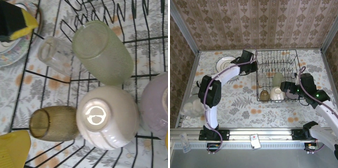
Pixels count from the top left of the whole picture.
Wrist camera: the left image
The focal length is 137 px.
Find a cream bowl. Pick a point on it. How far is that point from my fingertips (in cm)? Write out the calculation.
Where the fingertips would meet: pixel (98, 135), depth ~ 9.3 cm
Cream bowl: pixel (106, 117), depth ~ 19.8 cm
Ahead = object depth - fingertip depth = 19.8 - 9.3 = 10.5 cm
Right of the fingertips ~ 1.3 cm
Down from the fingertips ~ 1.3 cm
Straight-line distance = sqrt(ahead**2 + right**2 + down**2) = sqrt(10.5**2 + 1.3**2 + 1.3**2) = 10.7 cm
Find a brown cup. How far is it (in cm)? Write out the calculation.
Location: (51, 123)
Opposite edges: (53, 106), (55, 141)
Span in pixels = sqrt((55 - 53)**2 + (141 - 106)**2) = 35 px
Physical span ~ 6.1 cm
Distance from the camera = focal length * physical span / span in pixels = 137 * 6.1 / 35 = 23.9 cm
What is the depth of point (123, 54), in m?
0.21
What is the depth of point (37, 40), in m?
0.45
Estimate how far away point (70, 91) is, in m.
0.34
